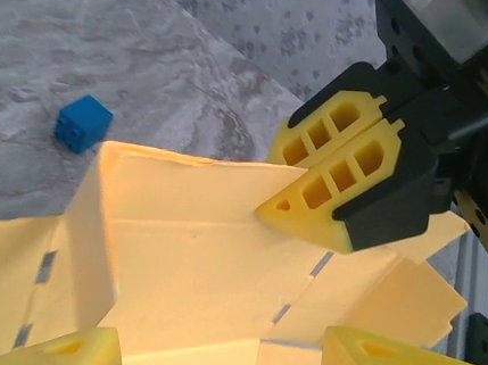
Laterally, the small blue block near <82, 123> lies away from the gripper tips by 12.0 centimeters left.
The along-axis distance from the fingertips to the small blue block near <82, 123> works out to 30.3 centimeters.
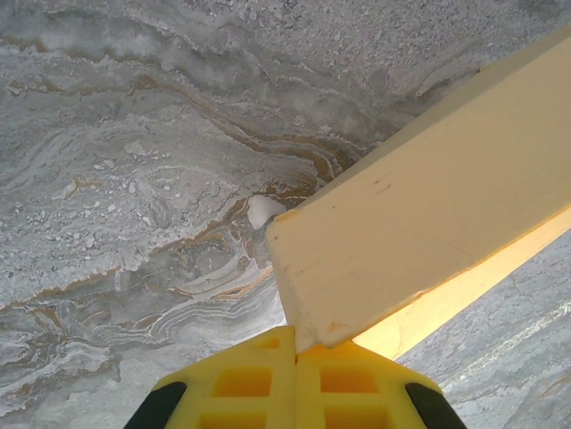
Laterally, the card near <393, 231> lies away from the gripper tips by 2.6 centimeters right.
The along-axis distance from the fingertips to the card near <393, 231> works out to 1.4 centimeters.
